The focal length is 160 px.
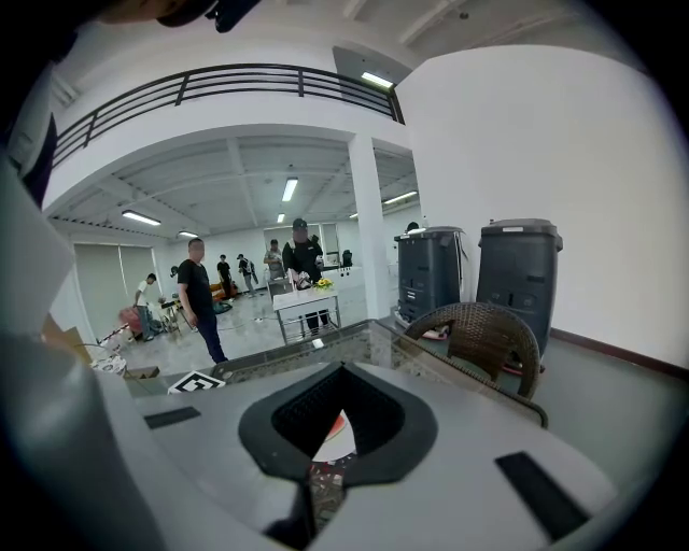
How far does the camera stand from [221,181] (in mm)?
2148

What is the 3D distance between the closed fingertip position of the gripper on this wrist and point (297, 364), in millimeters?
406

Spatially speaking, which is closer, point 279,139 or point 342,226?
point 279,139

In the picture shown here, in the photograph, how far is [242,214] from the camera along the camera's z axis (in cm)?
402.8

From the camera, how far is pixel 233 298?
4.366 meters

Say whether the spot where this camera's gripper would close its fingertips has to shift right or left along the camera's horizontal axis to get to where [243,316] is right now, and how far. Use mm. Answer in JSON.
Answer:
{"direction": "left", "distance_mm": 2217}

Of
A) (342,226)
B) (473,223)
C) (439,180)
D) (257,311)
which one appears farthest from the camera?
(342,226)

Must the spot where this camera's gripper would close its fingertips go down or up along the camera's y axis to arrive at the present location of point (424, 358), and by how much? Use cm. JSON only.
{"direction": "down", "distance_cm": 15.2}

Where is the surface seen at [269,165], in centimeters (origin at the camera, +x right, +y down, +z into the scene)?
(-124.2, -192.4, 220.8)

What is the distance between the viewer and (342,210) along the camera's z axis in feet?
14.921

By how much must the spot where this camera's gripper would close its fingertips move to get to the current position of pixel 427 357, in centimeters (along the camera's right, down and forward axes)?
(22.8, 15.0, 27.5)

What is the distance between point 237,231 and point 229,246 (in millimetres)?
531

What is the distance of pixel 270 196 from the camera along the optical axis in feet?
11.112

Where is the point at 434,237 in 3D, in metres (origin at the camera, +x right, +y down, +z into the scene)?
(0.749, -0.370, 1.235)

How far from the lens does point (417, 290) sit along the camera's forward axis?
56.97 inches

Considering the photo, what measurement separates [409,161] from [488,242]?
2.749 m

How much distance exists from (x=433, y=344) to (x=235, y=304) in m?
4.820

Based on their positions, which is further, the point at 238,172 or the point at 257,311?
the point at 257,311

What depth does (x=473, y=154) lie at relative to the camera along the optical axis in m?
1.214

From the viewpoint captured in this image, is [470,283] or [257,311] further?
[257,311]

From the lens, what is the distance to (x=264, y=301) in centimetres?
406.5

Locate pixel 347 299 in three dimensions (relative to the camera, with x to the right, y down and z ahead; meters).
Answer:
(0.054, 0.427, 3.739)

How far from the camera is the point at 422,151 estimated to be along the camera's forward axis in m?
1.746

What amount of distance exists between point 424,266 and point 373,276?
0.654 metres

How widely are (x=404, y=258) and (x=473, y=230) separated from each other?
0.907 metres

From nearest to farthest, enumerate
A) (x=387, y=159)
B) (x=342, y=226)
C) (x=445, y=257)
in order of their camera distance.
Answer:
(x=445, y=257), (x=387, y=159), (x=342, y=226)

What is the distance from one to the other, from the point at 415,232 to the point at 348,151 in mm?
1965
